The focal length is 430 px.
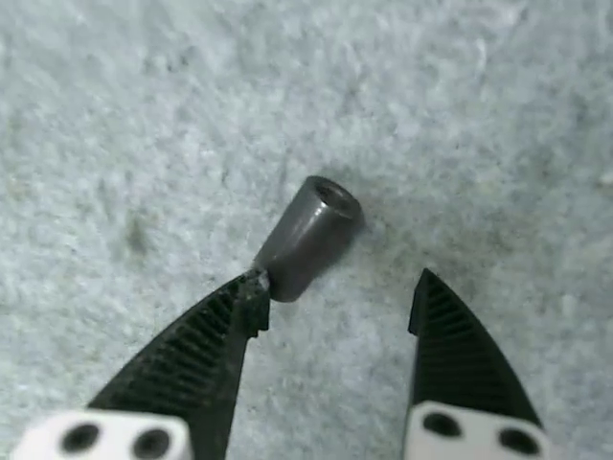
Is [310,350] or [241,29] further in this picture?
[310,350]

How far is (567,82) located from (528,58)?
12mm

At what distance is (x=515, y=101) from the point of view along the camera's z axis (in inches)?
4.25

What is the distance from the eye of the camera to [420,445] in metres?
0.071

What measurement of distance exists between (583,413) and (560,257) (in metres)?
0.066

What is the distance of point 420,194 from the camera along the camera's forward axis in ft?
0.392

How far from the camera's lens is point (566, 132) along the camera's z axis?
111 millimetres

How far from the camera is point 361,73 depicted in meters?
0.106

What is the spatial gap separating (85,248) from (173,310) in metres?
0.032

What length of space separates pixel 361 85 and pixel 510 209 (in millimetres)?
54

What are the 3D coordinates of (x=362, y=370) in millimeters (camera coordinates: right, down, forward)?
(21, 49, 147)

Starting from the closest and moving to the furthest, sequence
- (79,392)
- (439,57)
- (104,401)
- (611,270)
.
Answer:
(104,401)
(439,57)
(611,270)
(79,392)

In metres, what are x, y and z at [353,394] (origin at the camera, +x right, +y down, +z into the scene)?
(0.018, 0.059, 0.152)

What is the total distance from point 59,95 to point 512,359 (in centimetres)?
15.4

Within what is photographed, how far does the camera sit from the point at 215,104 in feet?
0.360

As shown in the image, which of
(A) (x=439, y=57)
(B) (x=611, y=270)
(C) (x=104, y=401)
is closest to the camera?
(C) (x=104, y=401)

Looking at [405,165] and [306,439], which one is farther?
[306,439]

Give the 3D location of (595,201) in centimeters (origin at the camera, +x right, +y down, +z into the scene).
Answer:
(8.0, -0.6, 11.8)

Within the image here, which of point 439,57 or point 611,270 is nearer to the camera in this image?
point 439,57

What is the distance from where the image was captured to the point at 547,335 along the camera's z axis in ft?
0.451

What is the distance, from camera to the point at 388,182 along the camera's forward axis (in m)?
0.118

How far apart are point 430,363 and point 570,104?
73mm

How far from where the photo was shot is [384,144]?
4.45 inches
